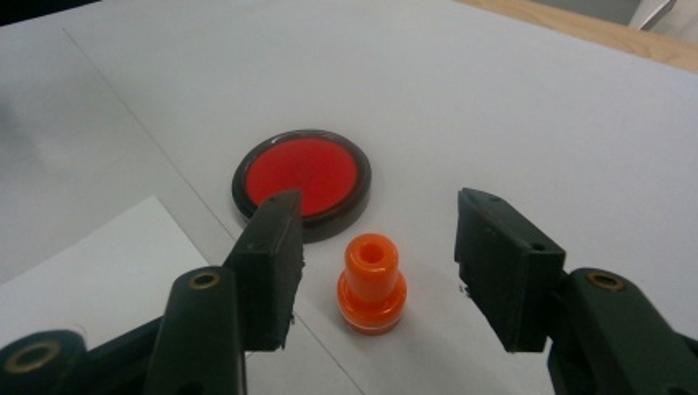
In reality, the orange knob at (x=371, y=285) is 2.5 centimeters wide.
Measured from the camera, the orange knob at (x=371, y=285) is 11.8 centimeters away.
